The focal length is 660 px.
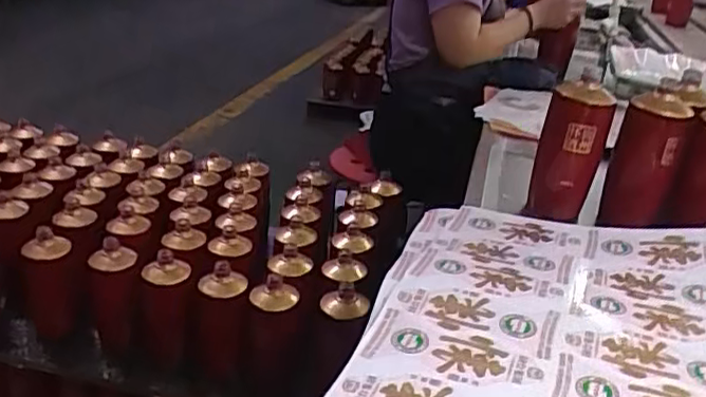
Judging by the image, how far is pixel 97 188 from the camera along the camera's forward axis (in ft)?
4.274

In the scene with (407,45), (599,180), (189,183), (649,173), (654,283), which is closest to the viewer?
(654,283)

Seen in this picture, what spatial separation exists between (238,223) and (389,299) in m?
0.609

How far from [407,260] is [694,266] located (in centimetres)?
32.5

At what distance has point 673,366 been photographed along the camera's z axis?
0.589 metres

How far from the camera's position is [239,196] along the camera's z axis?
4.292ft

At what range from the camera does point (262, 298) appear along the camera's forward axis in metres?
1.015

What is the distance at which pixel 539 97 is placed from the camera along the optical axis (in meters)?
1.470

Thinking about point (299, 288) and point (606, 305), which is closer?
point (606, 305)

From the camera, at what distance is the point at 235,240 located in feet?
3.764

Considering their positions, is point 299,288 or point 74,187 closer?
point 299,288

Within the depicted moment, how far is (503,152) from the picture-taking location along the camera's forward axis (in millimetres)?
1163

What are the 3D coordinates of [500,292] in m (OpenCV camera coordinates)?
(0.154, 0.098, 0.688)

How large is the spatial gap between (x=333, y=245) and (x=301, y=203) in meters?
0.163

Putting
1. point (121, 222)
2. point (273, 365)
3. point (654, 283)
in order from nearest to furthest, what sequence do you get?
point (654, 283) → point (273, 365) → point (121, 222)

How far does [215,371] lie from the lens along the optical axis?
110.1 centimetres

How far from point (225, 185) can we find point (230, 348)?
15.20 inches

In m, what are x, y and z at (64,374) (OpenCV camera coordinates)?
(-0.490, 0.299, 1.123)

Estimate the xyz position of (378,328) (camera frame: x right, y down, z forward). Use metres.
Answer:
(0.025, 0.124, 0.627)

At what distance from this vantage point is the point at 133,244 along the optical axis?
1.150 m

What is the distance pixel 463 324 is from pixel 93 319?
0.710 metres

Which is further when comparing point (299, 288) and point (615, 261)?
point (299, 288)

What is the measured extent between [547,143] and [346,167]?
843mm
